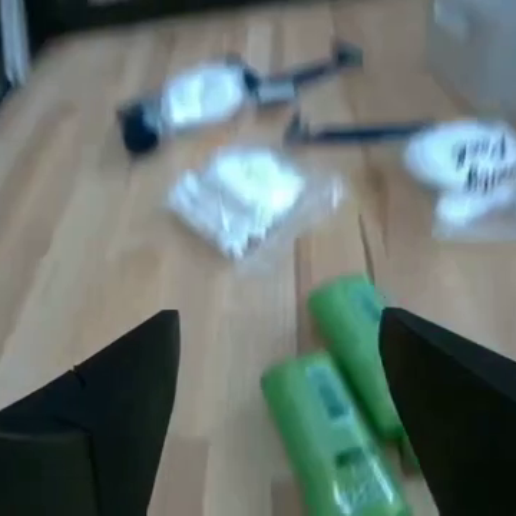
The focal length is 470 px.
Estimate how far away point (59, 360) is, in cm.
27.2
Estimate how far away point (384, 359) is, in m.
0.105
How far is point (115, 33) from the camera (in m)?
0.613
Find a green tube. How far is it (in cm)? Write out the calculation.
Location: (341, 470)
Opposite edges: (292, 464), (367, 429)
Size in pixels = √((367 − 292)² + (464 − 429)²) = 83 px
Physical size ≈ 3.5 cm
Distance = focal length × physical size / size in pixels = 470 × 3.5 / 83 = 19.8 cm
